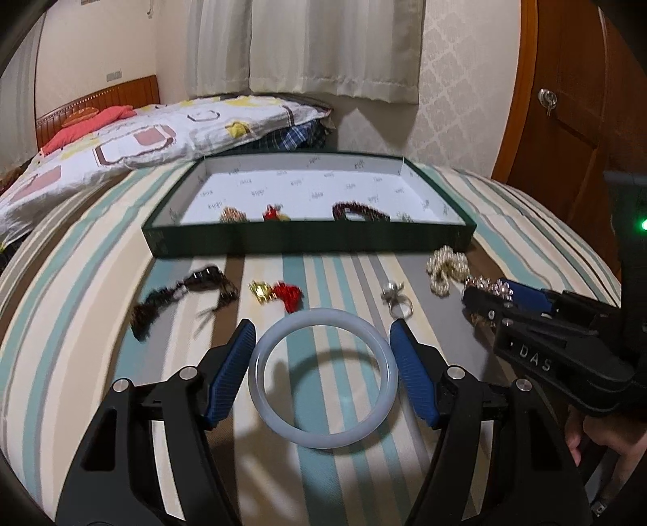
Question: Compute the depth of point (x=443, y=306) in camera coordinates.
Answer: 18.4 cm

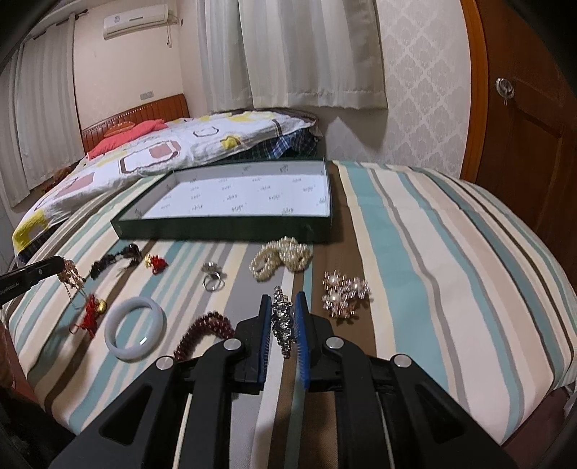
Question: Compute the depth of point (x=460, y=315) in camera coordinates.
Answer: 14.5 cm

